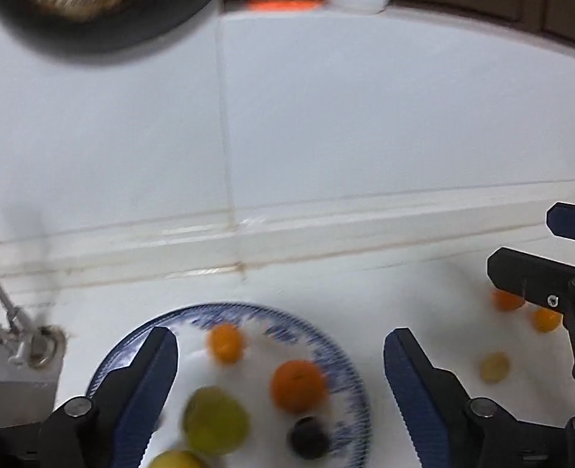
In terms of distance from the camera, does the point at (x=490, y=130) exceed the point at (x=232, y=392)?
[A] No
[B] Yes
[B]
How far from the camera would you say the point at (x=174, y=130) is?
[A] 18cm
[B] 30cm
[B]
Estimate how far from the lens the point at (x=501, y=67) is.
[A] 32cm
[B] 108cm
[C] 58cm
[A]
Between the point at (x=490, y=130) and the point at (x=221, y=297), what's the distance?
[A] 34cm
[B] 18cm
[A]
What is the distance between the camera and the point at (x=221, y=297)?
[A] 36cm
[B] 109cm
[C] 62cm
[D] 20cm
[A]
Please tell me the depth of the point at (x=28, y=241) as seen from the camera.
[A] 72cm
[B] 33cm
[B]
